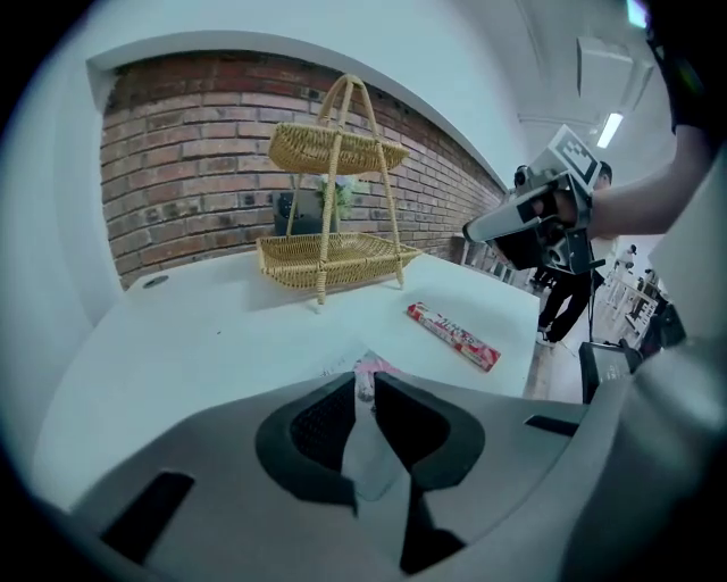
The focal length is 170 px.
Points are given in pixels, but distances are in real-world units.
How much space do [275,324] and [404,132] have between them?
1.05 m

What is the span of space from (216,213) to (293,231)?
0.30 m

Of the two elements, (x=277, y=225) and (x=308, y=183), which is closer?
(x=277, y=225)

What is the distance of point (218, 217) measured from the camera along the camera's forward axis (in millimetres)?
423

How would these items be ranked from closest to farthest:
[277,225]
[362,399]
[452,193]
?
[362,399] < [277,225] < [452,193]

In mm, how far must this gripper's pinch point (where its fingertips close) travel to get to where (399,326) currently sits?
92

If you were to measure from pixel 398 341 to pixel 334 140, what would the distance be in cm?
24.3

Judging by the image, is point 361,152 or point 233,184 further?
point 233,184

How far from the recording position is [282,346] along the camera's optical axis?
0.510 feet

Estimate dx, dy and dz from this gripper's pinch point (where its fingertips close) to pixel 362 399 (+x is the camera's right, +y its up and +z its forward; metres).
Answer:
(-0.010, -0.033, 0.012)

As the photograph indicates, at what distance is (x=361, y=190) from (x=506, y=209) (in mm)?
693

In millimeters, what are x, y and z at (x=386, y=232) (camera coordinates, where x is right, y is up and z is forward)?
(117, 310, 892)

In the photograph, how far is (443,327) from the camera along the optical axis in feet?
0.58

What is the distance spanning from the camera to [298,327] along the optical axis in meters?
0.18

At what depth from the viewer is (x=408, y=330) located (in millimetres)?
191

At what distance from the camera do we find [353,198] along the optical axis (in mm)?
697

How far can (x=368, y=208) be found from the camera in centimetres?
76.5

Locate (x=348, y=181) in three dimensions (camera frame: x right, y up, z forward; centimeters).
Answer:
(-5.1, 33.4, 47.4)

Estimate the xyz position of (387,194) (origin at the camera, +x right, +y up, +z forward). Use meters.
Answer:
(0.032, 0.133, 0.221)

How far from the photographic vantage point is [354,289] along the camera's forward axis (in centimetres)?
27.3

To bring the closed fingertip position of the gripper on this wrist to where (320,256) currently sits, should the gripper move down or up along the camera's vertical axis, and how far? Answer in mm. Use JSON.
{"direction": "up", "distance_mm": 92}

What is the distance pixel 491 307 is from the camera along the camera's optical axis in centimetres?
24.9

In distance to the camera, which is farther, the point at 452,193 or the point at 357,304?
the point at 452,193

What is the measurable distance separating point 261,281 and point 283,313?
11.7 cm

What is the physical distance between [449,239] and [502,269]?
50.8 centimetres

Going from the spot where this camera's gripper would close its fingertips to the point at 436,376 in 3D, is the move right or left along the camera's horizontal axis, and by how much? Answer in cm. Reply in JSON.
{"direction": "right", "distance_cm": 5.5}

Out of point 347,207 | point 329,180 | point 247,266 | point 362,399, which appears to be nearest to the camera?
point 362,399
